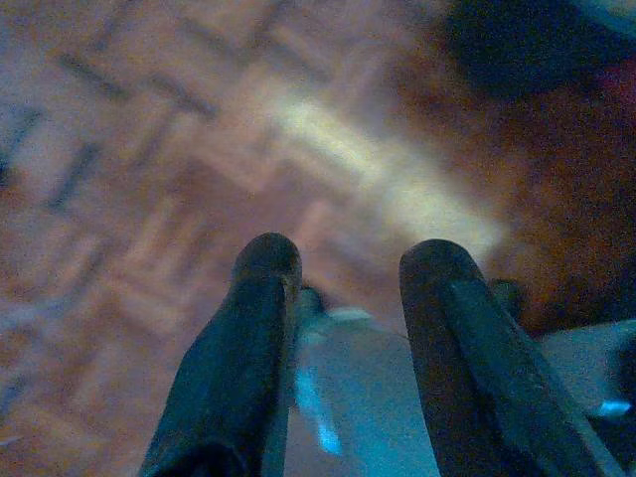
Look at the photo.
Query: Camera distance of the surface at [392, 207]? Report lengths in centimeters.
Result: 62.8 centimetres
Query: camera to the surface at [349, 262] distance pls
Report lengths in centimeters.
Result: 62.4 centimetres
Query: Along the viewing direction, how far away is the surface at [85, 236]? Report lengths in centimeters.
Result: 57.8 centimetres
Query: please estimate depth for the surface at [128, 16]
Report lengths in centimeters.
Result: 56.7 centimetres
Query: How far away from the viewer does the surface at [68, 339] sit? Report lengths in centimeters.
Result: 58.4 centimetres
